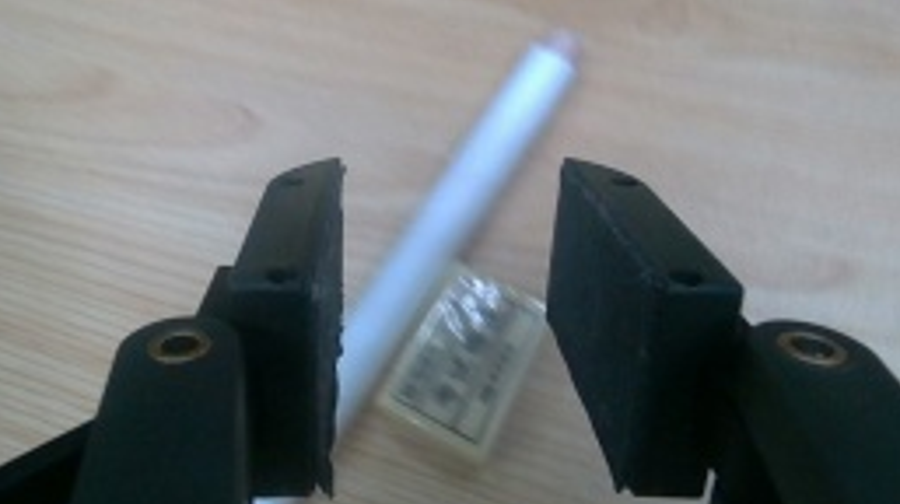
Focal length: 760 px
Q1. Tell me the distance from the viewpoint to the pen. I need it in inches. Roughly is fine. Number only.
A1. 6

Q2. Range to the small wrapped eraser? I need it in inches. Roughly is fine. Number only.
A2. 6

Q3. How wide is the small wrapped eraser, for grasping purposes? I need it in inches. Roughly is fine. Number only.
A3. 1

